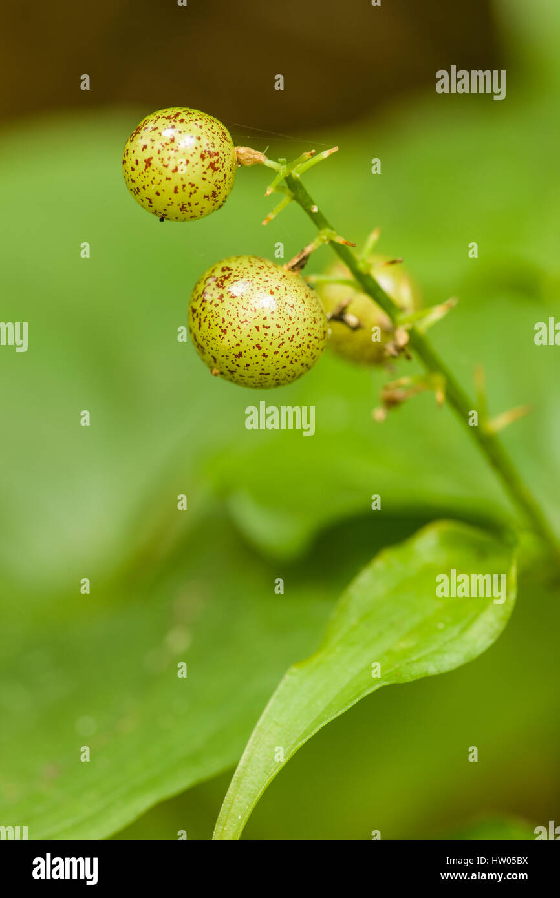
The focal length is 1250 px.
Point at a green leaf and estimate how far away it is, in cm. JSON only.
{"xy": [376, 637], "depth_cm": 5.7}
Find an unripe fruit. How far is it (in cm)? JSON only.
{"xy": [255, 322], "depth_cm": 5.0}
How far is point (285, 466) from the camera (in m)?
0.078
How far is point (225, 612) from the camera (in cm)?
8.0
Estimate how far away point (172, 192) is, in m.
0.048
